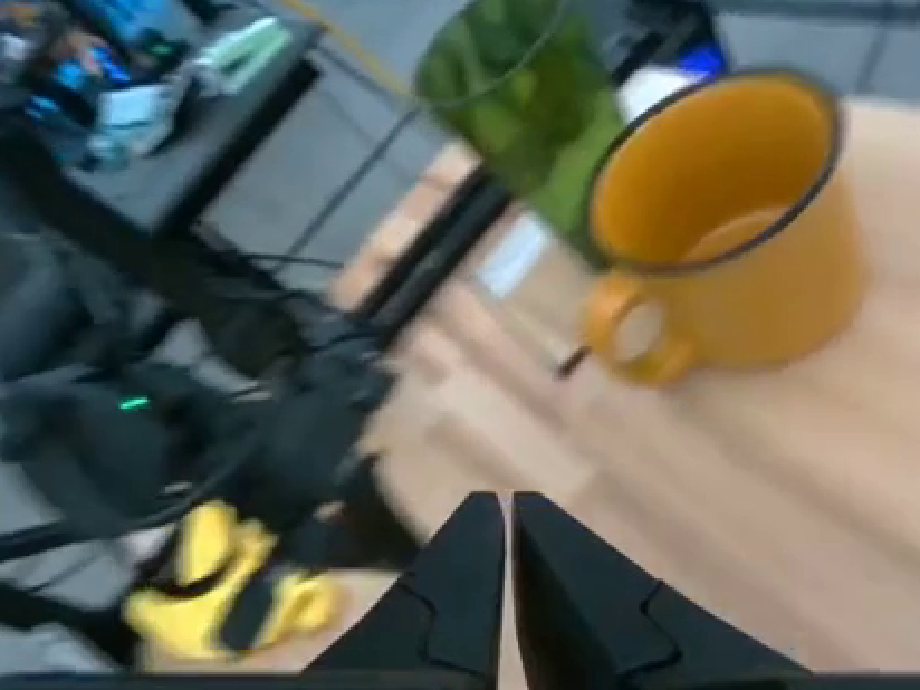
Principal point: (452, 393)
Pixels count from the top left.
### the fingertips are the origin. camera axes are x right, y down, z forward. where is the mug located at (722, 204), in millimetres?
(128, -114, 254)

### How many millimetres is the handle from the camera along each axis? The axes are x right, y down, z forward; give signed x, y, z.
(105, -15, 353)

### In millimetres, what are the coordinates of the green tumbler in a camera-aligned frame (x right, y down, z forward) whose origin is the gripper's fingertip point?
(21, -171, 238)

